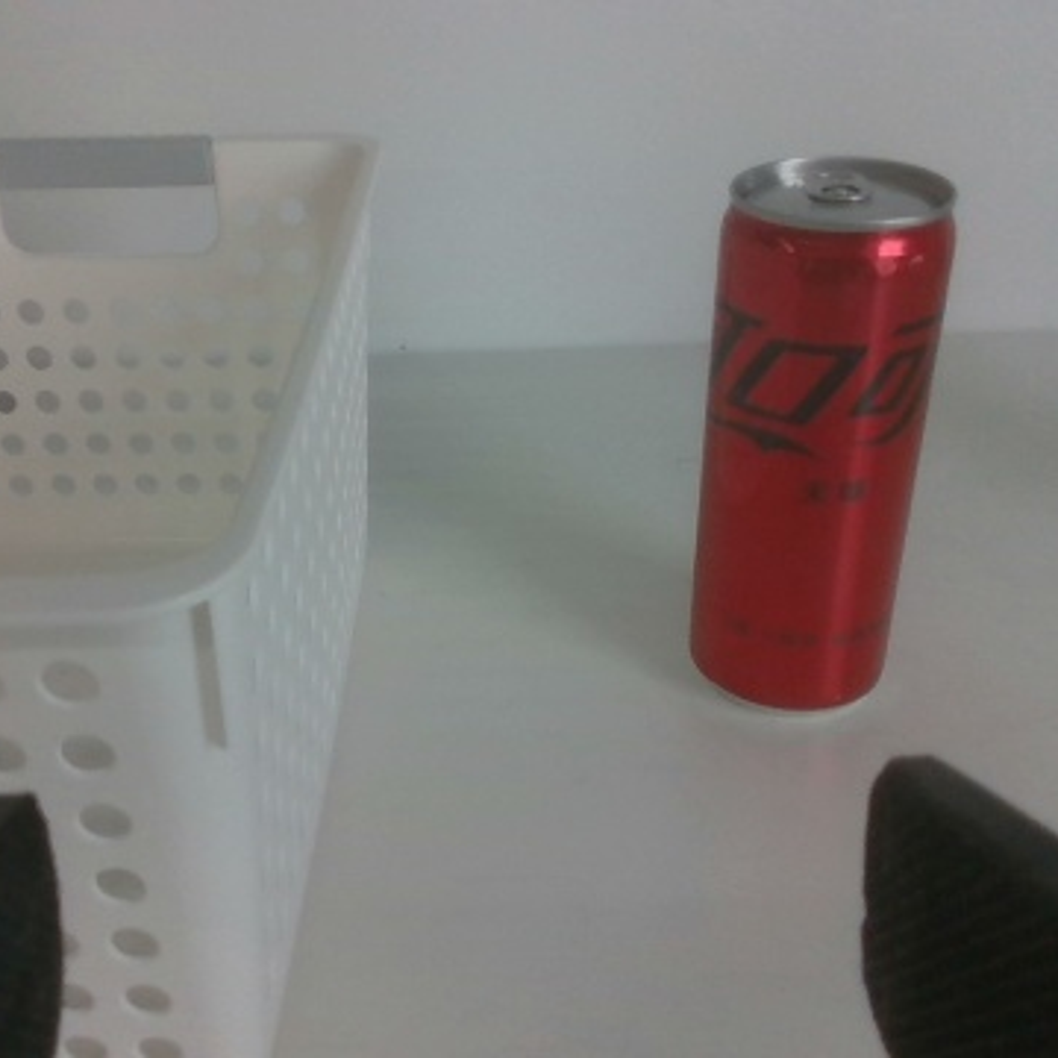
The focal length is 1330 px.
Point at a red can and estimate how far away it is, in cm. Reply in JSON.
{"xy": [839, 221], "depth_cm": 29.6}
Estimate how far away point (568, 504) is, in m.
0.496
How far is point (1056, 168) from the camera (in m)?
0.590
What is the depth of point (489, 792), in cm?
36.0
